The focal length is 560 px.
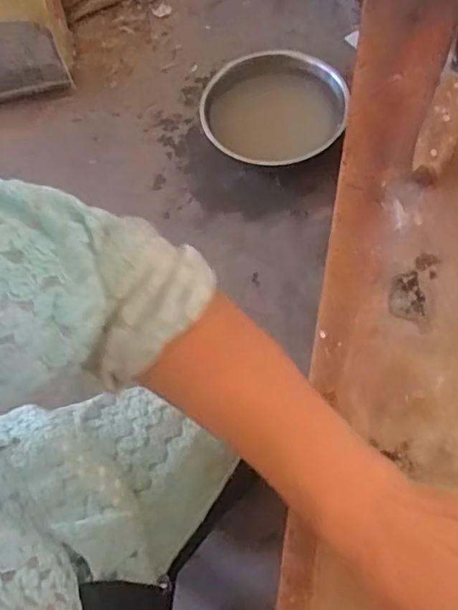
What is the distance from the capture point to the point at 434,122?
0.453 meters

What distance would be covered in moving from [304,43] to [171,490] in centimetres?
111.0

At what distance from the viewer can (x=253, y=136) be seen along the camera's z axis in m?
1.129

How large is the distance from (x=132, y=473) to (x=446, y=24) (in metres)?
0.518

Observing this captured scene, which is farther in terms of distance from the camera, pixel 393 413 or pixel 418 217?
pixel 418 217

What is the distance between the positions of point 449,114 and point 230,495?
0.723 meters

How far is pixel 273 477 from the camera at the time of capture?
0.319 metres

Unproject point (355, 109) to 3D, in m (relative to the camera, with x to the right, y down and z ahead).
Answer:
(0.123, -0.191, 0.519)

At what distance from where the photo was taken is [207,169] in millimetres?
1181

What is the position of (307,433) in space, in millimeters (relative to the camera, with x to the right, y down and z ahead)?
(44, 68, 313)

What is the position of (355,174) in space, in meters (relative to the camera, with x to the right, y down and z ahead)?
(0.113, -0.118, 0.481)

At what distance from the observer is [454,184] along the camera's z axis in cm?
45.1

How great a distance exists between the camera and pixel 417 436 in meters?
0.389

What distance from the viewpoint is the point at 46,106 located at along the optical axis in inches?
51.55

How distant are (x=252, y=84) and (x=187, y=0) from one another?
353mm

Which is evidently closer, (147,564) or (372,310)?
(372,310)

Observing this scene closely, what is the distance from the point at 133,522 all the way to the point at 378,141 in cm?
38.6

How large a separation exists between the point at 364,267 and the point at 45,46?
1.060m

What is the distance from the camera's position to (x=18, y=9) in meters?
1.307

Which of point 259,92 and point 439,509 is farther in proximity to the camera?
point 259,92

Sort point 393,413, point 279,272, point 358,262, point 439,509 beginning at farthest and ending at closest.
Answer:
point 279,272
point 358,262
point 393,413
point 439,509

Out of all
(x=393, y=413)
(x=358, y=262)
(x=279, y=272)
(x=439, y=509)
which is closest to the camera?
(x=439, y=509)

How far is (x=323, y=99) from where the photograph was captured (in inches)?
43.01
